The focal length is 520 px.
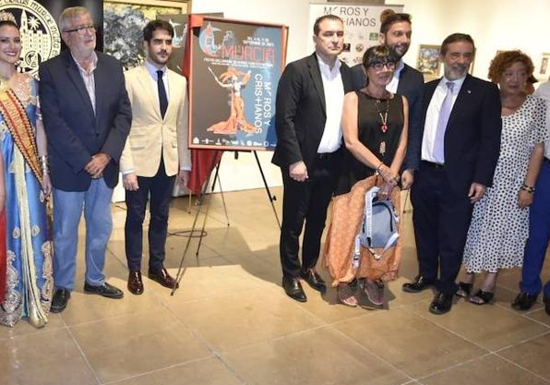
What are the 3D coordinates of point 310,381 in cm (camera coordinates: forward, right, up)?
(282, 16, -99)

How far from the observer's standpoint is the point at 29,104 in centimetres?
283

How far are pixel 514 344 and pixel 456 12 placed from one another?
798 cm

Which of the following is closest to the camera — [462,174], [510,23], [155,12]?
[462,174]

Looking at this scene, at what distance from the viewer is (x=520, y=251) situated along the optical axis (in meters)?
4.02

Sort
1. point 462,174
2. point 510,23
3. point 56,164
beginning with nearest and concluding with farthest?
point 56,164 → point 462,174 → point 510,23

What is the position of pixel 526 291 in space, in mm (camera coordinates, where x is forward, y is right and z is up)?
(4089, 1720, -697)

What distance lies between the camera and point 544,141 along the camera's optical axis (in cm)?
385

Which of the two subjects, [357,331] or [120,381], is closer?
[120,381]

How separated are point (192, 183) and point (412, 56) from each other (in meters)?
6.36

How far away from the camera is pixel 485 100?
3591 millimetres

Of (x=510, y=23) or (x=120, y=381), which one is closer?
(x=120, y=381)

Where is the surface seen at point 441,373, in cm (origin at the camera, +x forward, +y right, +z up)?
(307, 87, -99)

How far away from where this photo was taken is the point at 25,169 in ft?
9.35

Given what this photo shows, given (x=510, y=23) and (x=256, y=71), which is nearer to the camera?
(x=256, y=71)

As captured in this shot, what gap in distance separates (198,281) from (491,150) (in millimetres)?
2178

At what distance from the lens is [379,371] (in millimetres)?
2999

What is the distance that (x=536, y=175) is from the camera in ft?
12.8

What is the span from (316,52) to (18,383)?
275 cm

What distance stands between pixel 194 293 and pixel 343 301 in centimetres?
105

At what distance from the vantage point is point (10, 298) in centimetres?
295

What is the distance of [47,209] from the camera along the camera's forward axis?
301cm

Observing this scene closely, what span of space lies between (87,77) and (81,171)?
1.93 ft
